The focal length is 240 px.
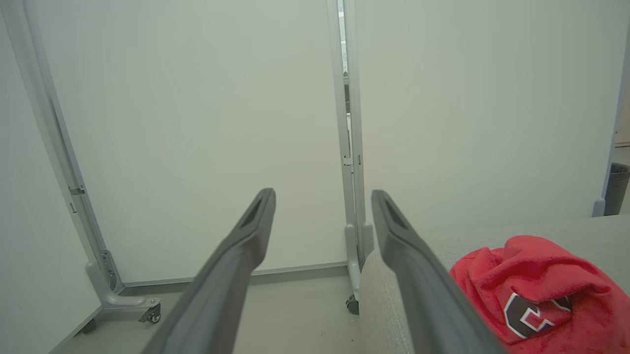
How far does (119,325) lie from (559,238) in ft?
4.307

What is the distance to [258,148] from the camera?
838mm

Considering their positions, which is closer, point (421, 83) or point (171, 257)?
point (421, 83)

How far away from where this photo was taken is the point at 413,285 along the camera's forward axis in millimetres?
70

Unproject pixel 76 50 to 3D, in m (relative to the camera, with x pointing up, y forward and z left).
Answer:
(0.411, 0.733, 0.766)

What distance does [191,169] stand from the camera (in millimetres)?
850

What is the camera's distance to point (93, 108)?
78.5 centimetres

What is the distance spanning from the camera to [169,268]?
93.8 cm

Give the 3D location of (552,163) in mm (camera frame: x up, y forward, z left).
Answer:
(48, 840, -876)

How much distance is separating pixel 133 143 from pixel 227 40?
0.482 m

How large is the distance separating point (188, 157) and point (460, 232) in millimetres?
850

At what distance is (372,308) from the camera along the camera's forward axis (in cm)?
43.4

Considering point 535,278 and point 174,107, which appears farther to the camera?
point 174,107

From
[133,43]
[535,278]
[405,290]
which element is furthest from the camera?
[133,43]

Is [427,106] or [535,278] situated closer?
[535,278]

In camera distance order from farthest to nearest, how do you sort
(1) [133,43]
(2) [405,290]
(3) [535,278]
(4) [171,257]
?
(4) [171,257], (1) [133,43], (3) [535,278], (2) [405,290]

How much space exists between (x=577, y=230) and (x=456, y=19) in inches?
26.80

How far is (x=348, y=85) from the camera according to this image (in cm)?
80.3

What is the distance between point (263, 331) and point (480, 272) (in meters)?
0.692

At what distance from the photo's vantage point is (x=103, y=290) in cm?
81.1

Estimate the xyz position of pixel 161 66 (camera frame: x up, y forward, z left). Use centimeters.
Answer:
(36.0, 76.4, 49.4)

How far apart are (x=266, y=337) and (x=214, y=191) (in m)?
0.512

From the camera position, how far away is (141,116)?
80.0 cm
